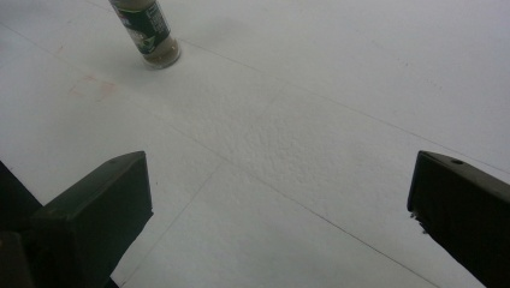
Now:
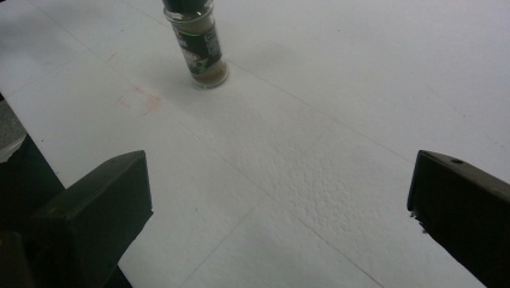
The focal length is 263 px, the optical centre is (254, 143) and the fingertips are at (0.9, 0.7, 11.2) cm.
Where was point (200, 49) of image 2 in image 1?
[145, 26]
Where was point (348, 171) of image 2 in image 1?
[301, 127]
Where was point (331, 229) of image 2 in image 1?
[288, 183]
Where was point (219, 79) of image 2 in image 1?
[171, 58]
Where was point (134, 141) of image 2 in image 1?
[90, 128]
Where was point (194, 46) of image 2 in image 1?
[137, 23]
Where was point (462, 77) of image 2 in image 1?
[404, 29]
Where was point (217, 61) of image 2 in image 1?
[165, 39]
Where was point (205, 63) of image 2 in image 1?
[152, 41]
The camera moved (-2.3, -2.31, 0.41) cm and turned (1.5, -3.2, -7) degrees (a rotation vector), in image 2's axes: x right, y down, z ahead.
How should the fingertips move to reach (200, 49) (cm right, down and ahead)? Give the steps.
Same point in image 1: (145, 26)
Lens distortion: small
With the camera's turn undone = (145, 26) rotated by (-1.5, 3.2, 7) degrees = (177, 25)
Shift in y = 25 − 49 = -24 px
Pixels from centre = 25 − 143 = -118 px
Depth = (focal length × move down − pixels from centre × move ahead) / shift = (263 × (-2.31) − (-118) × 0.41) / (-24) = (-607.53 − (-48.38)) / (-24) = -559.15 / (-24) = 23.3 cm
Right of the camera = (x − centre x) × depth / focal length = (200 − 254) × 23.3 / 263 = -4.8 cm
Down from the camera = (y − centre y) × depth / focal length = (49 − 143) × 23.3 / 263 = -8.3 cm
From the fingertips = (right, down, depth) − fingertips = (-4.8, -8.3, 23.3) − (0.9, 0.7, 11.2) = (-5.7, -9.0, 12.1) cm
Between the fingers? no
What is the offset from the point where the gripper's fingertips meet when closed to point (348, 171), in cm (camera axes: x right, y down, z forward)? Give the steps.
Same point in image 1: (301, 127)
Lens distortion: small
With the camera's turn undone = (301, 127) rotated by (-1.5, 3.2, 7) degrees = (317, 141)
Shift in x = 317 − 348 = -31 px
Pixels from centre = 317 − 254 = 63 px
Depth = (focal length × move right − pixels from centre × move ahead) / shift = (263 × (-2.3) − 63 × 0.41) / (-31) = (-604.9 − 25.83) / (-31) = -630.73 / (-31) = 20.3 cm
Right of the camera = (x − centre x) × depth / focal length = (348 − 254) × 20.3 / 263 = 7.3 cm
Down from the camera = (y − centre y) × depth / focal length = (171 − 143) × 20.3 / 263 = 2.2 cm
From the fingertips = (right, down, depth) − fingertips = (7.3, 2.2, 20.3) − (0.9, 0.7, 11.2) = (6.4, 1.5, 9.1) cm
Between the fingers? no
